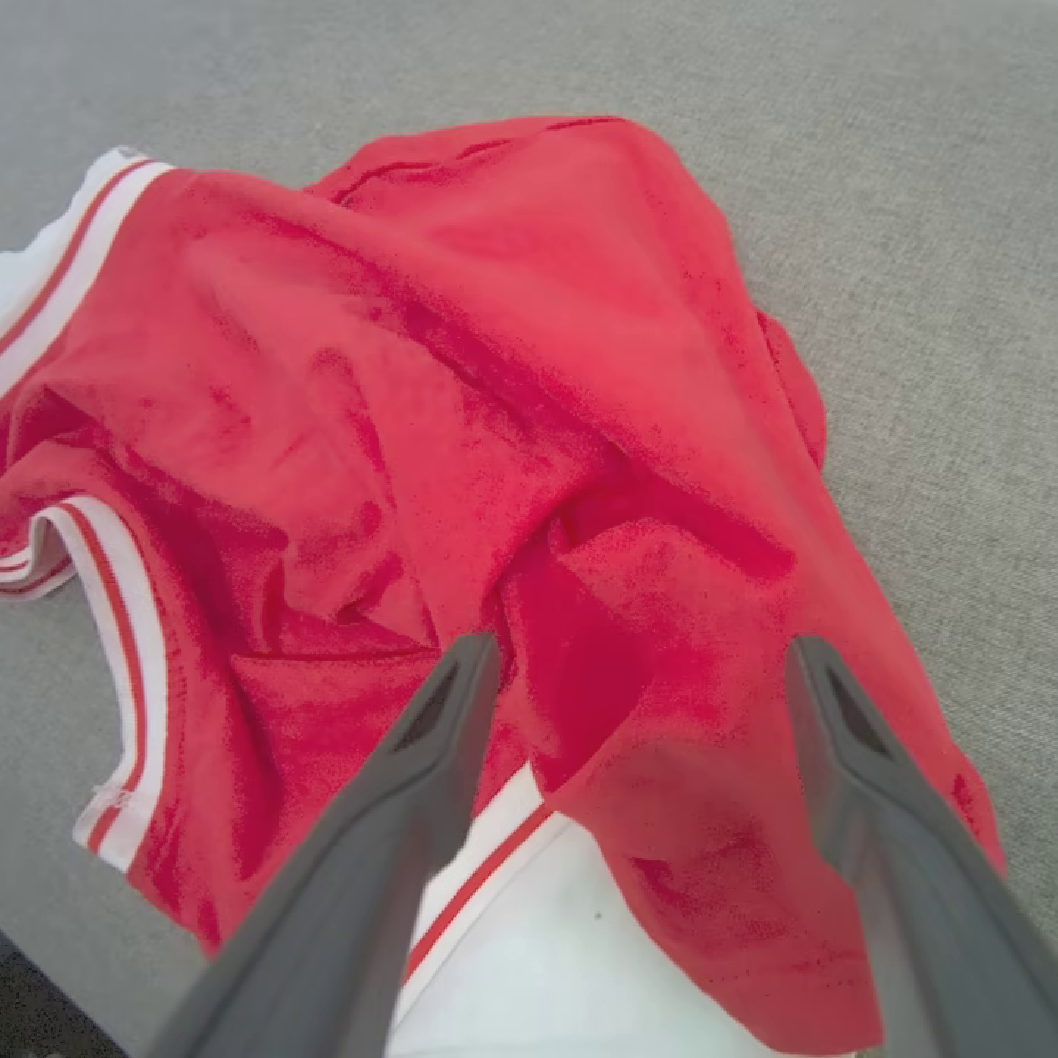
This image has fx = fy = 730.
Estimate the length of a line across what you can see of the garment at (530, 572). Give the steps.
Physical span: about 23.9 cm
Opposite edges: (82, 841), (818, 400)
Apparent span = sqrt((818 - 82)^2 + (841 - 400)^2) = 858 px
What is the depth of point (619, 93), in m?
0.283
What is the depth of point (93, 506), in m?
0.208
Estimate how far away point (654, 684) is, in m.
0.136
